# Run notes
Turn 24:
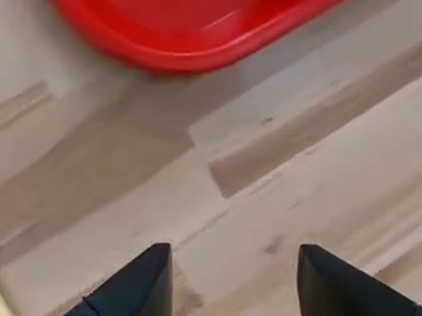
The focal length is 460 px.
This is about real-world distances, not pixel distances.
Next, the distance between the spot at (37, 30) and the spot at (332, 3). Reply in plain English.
That's roughly 145 millimetres.
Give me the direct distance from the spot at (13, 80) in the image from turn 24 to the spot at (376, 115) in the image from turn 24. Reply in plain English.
Just about 196 millimetres.
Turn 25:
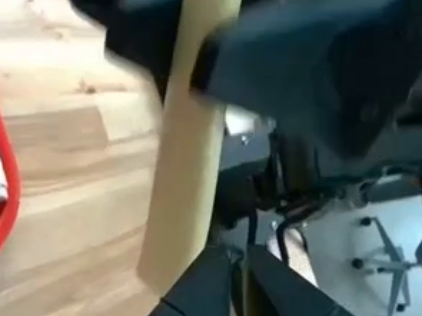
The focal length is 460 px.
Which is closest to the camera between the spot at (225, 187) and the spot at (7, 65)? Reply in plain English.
Pretty sure it's the spot at (7, 65).
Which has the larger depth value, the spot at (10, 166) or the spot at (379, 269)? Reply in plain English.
I'd go with the spot at (379, 269).
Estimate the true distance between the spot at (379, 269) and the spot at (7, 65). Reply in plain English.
Straight line: 3306 millimetres.
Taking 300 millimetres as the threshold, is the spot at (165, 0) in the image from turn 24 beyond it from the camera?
no
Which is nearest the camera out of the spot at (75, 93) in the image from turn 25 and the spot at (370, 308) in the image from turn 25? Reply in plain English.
the spot at (75, 93) in the image from turn 25
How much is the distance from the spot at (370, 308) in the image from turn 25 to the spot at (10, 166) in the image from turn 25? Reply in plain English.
About 3329 millimetres.
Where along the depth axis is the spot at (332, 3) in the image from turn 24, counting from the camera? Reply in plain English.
The depth is 237 millimetres.
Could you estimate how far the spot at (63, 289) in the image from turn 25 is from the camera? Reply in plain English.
Its depth is about 337 millimetres.
